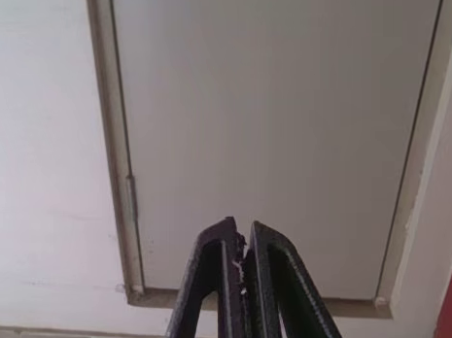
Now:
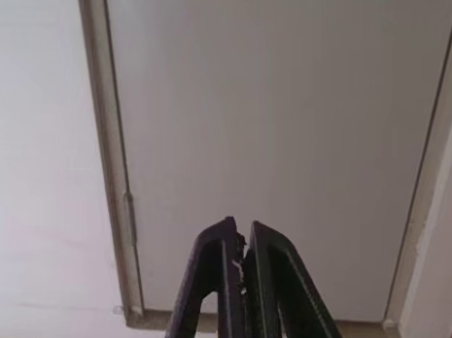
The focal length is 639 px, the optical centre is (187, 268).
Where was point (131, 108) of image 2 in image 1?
[133, 90]
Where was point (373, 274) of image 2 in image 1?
[365, 252]
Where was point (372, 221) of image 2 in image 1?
[364, 200]
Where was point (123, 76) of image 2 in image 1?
[126, 58]
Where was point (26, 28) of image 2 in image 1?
[34, 12]
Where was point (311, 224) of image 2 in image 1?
[305, 203]
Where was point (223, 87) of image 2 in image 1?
[221, 70]
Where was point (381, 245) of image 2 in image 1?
[372, 223]
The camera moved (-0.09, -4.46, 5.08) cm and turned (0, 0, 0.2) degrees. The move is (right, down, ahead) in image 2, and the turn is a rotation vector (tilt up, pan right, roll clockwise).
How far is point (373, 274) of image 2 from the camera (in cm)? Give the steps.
Same point in image 1: (365, 252)
Lens distortion: small
With the camera's turn undone = (365, 252) rotated by (0, 0, -0.2) degrees = (365, 251)
Shift in y = 251 - 274 = -23 px
Pixels from centre = 251 - 268 = -17 px
Depth = (focal length * move down - pixels from centre * move ahead) / shift = (639 * (-4.46) - (-17) * 5.08) / (-23) = (-2849.94 - (-86.36)) / (-23) = -2763.58 / (-23) = 120.2 cm
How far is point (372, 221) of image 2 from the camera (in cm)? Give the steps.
Same point in image 1: (364, 200)
Lens distortion: small
With the camera's turn undone = (364, 200) rotated by (0, 0, -0.2) degrees = (364, 199)
Shift in y = 199 - 221 = -22 px
Pixels from centre = 199 - 268 = -69 px
Depth = (focal length * move down - pixels from centre * move ahead) / shift = (639 * (-4.46) - (-69) * 5.08) / (-22) = (-2849.94 - (-350.52)) / (-22) = -2499.42 / (-22) = 113.6 cm
